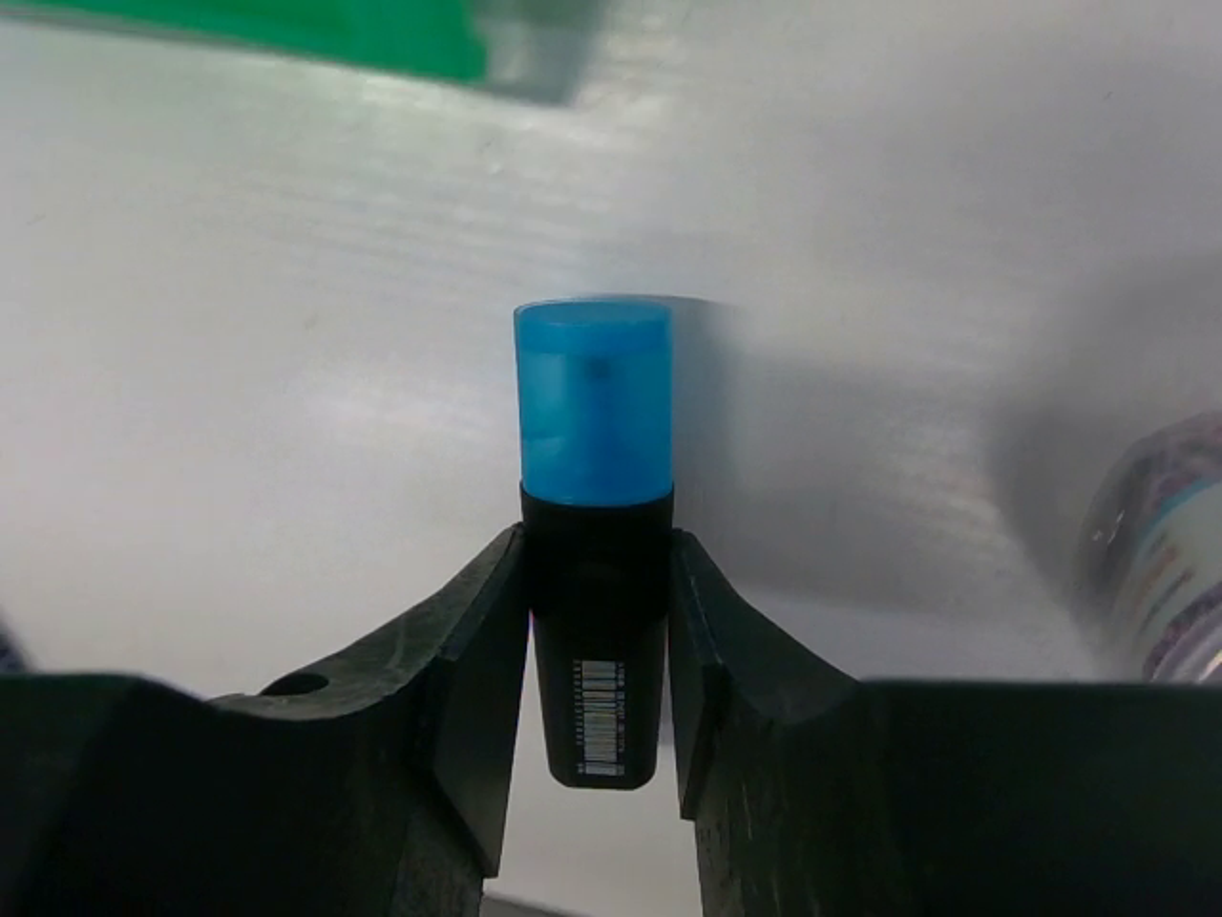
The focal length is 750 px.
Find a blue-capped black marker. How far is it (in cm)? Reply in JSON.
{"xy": [592, 354], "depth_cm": 11.8}
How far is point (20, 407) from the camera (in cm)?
17.3
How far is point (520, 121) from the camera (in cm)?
13.0
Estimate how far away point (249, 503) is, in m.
0.17
